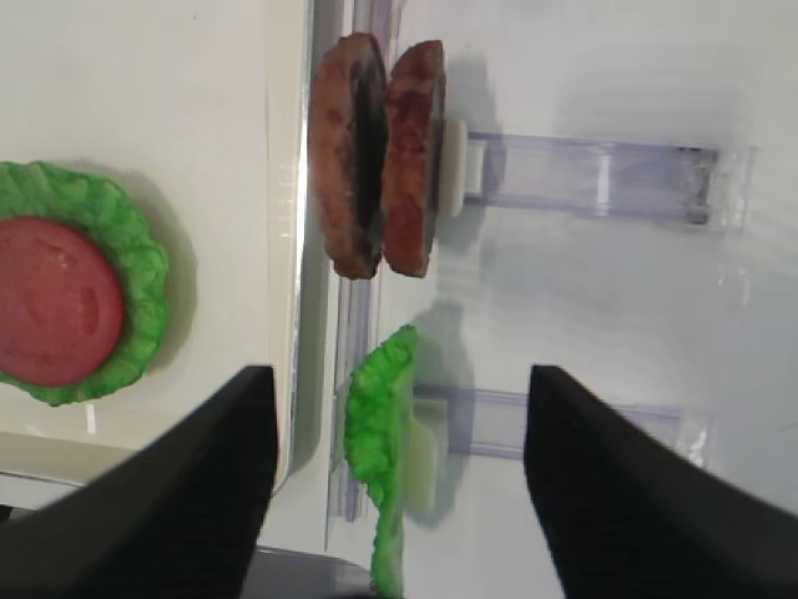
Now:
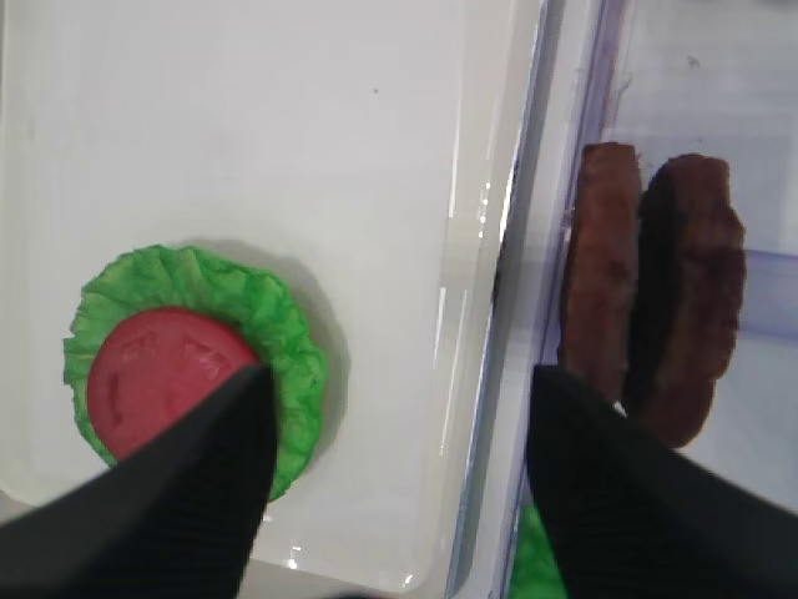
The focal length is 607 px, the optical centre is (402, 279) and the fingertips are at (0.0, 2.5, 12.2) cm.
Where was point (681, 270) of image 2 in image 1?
[384, 114]
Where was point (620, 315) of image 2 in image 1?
[339, 152]
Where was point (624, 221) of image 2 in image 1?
[340, 80]
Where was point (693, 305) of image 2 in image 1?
[393, 139]
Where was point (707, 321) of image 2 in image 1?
[402, 150]
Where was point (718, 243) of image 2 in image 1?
[408, 89]
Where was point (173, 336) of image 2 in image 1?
[26, 240]
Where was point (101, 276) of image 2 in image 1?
out of view
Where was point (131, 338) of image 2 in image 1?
out of view
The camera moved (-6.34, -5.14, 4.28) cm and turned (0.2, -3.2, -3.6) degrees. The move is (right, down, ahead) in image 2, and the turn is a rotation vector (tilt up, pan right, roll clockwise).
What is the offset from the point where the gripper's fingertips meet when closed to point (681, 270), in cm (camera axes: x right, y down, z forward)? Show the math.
Same point in image 1: (384, 114)
Lens distortion: small
Corrected for the turn = (384, 114) rotated by (-0.2, 3.2, 3.6) degrees = (428, 116)
Shift in x = 428 - 681 = -253 px
Pixels from centre = 428 - 402 = 26 px
Depth = (focal length * move right - pixels from centre * move ahead) / shift = (607 * (-6.34) - 26 * 4.28) / (-253) = (-3848.38 - 111.28) / (-253) = -3959.66 / (-253) = 15.7 cm
Right of the camera = (x - centre x) * depth / focal length = (681 - 402) * 15.7 / 607 = 7.2 cm
Down from the camera = (y - centre y) * depth / focal length = (270 - 279) * 15.7 / 607 = -0.2 cm
From the fingertips = (right, down, depth) - fingertips = (7.2, -0.2, 15.7) - (0.0, 2.5, 12.2) = (7.2, -2.7, 3.5) cm
Between the fingers? no
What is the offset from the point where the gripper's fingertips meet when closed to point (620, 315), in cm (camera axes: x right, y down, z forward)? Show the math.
Same point in image 1: (339, 152)
Lens distortion: small
Corrected for the turn = (339, 152) rotated by (-0.2, 3.2, 3.6) degrees = (381, 152)
Shift in x = 381 - 620 = -239 px
Pixels from centre = 381 - 402 = -21 px
Depth = (focal length * move right - pixels from centre * move ahead) / shift = (607 * (-6.34) - (-21) * 4.28) / (-239) = (-3848.38 - (-89.88)) / (-239) = -3758.5 / (-239) = 15.7 cm
Right of the camera = (x - centre x) * depth / focal length = (620 - 402) * 15.7 / 607 = 5.6 cm
Down from the camera = (y - centre y) * depth / focal length = (315 - 279) * 15.7 / 607 = 0.9 cm
From the fingertips = (right, down, depth) - fingertips = (5.6, 0.9, 15.7) - (0.0, 2.5, 12.2) = (5.6, -1.6, 3.5) cm
Between the fingers? no
